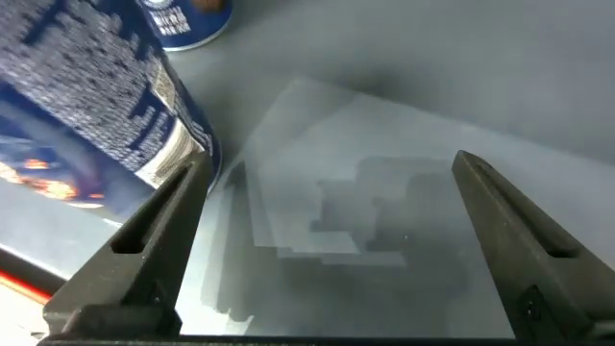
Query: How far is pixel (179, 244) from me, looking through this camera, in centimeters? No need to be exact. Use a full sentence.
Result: Relative to the camera, pixel (179, 244) sits at a depth of 10 cm.
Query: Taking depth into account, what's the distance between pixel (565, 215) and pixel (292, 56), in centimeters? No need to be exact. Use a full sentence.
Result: Pixel (565, 215) and pixel (292, 56) sit about 16 cm from each other.
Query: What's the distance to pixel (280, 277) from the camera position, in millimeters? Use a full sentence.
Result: Along the camera's viewing axis, pixel (280, 277) is 138 mm out.
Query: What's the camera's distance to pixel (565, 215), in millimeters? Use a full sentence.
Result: In camera coordinates, pixel (565, 215) has a depth of 143 mm.
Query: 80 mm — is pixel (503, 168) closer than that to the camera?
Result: no
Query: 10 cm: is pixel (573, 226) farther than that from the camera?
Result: yes
